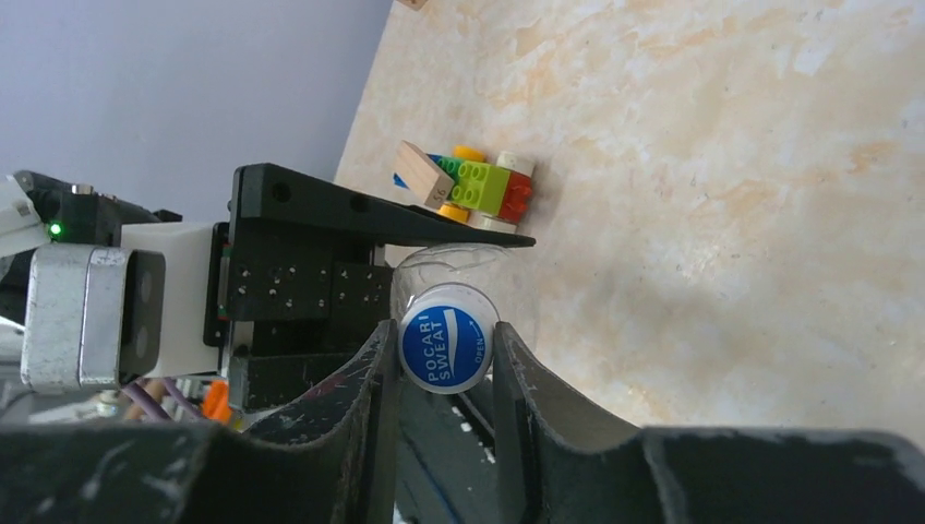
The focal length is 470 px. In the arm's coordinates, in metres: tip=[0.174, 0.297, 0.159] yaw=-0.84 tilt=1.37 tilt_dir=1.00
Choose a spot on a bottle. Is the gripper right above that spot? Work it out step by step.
Bottle: pixel (464, 288)
Spot straight below the gripper: (686, 371)
Error right in the image ~ 0.005 m, after correcting for the viewing angle (in raw pixels, the point is left of the landing spot)
Error up in the image ~ 0.013 m
Image right, in the arm's axes = (cos(yaw), sin(yaw)) = (cos(-0.84), sin(-0.84)) = (0.667, -0.745)
Image up, in the arm's axes = (-sin(yaw), cos(yaw)) = (0.745, 0.667)
Move = error right * image right + error up * image up = 0.005 * (0.667, -0.745) + 0.013 * (0.745, 0.667) = (0.013, 0.005) m
New position = tip + move = (0.174, 0.297) + (0.013, 0.005) = (0.187, 0.302) m
Distance to move = sqrt(0.013**2 + 0.005**2) = 0.014 m
Lined up (within 0.02 m)? 0.014 < 0.02, so yes
